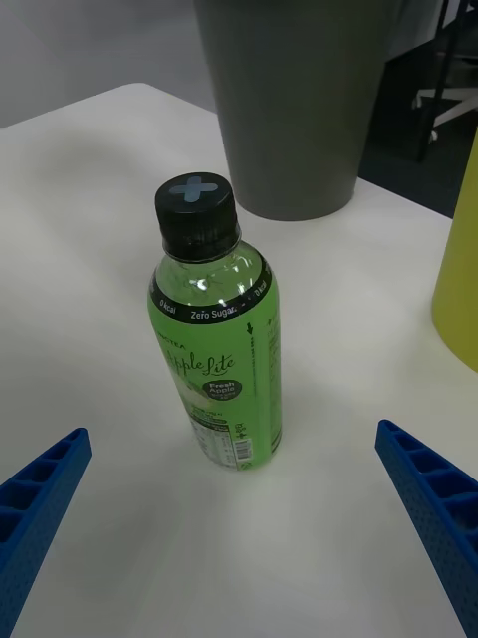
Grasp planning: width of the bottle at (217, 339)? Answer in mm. About 59 mm.
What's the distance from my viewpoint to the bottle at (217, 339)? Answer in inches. About 6.6 in.
